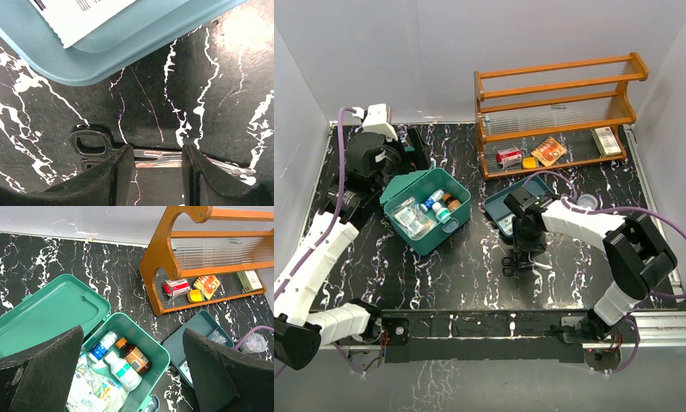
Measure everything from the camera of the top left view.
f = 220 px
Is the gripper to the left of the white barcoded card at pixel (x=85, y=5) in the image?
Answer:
No.
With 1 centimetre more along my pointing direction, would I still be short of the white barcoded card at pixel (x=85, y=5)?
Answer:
Yes.
